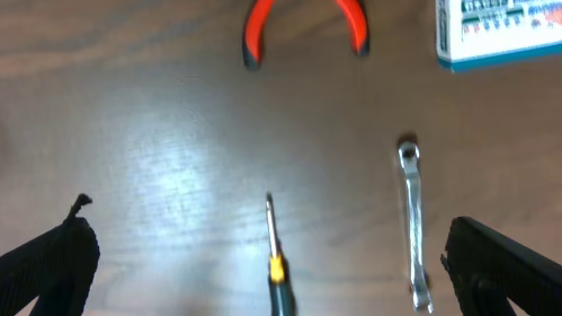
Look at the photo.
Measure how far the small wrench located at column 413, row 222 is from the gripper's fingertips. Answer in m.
About 0.243 metres straight-line.
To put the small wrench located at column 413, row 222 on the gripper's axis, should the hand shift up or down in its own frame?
You'd move down.
